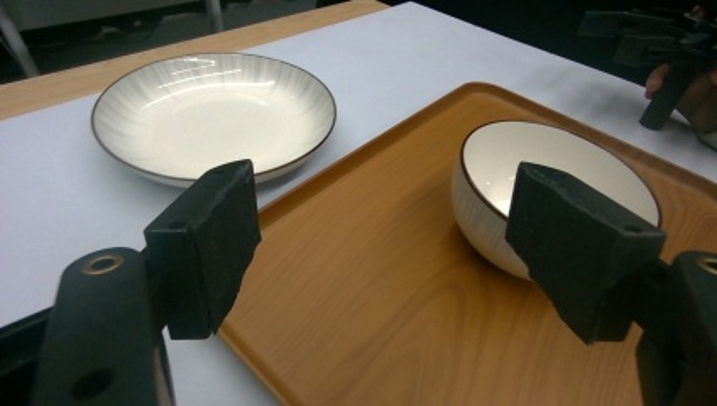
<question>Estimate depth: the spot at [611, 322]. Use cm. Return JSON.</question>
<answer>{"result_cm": 7.9}</answer>
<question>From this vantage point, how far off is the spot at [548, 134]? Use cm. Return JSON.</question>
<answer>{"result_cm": 25.7}</answer>
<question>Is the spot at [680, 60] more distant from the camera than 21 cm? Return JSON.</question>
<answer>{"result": true}</answer>
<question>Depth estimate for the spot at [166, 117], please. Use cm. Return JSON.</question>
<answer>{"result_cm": 31.1}</answer>
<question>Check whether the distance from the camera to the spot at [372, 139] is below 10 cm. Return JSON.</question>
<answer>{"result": false}</answer>
